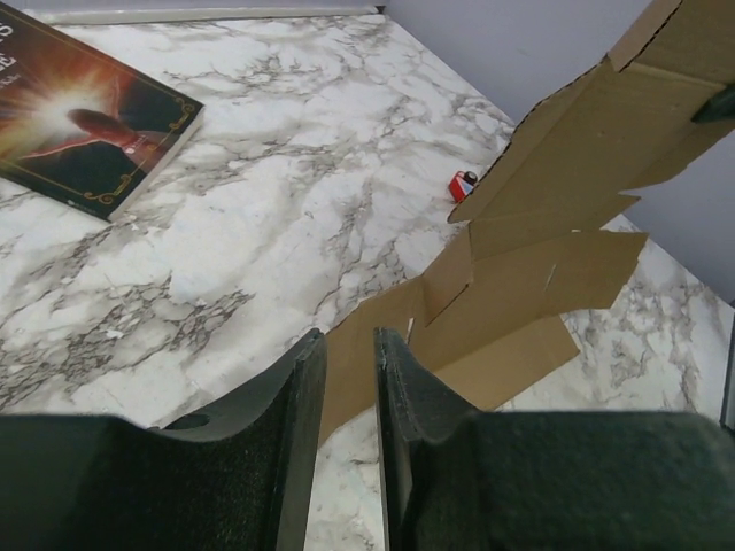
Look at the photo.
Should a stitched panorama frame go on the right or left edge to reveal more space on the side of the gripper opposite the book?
right
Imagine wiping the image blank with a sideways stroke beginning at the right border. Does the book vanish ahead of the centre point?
no
